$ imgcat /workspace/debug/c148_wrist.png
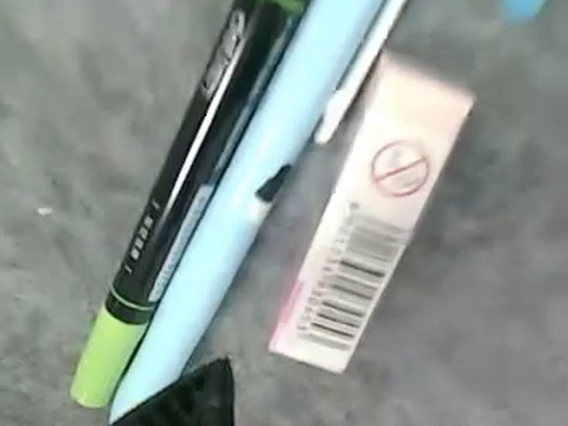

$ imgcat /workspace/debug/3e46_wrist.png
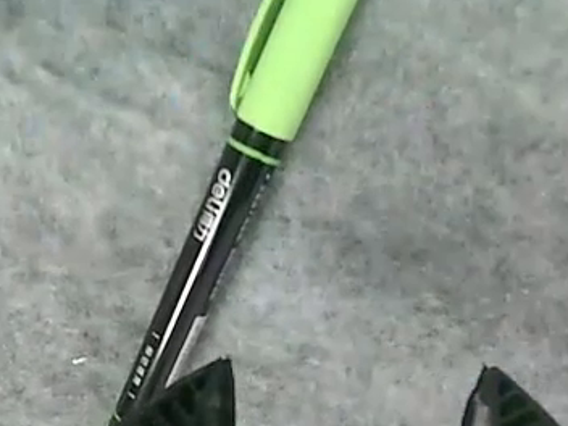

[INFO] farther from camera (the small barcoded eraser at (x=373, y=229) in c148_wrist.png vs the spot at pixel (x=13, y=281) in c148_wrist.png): the spot at pixel (x=13, y=281) in c148_wrist.png
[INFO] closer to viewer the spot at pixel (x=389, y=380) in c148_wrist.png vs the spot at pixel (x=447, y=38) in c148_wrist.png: the spot at pixel (x=447, y=38) in c148_wrist.png
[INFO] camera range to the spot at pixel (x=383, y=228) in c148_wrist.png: 12.8 cm
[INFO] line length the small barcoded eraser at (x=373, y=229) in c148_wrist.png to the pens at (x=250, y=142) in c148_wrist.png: 2.7 cm
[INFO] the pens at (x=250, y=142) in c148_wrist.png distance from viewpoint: 13.1 cm
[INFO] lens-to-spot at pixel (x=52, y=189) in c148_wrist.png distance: 14.6 cm
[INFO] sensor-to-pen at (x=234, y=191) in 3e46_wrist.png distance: 14.2 cm
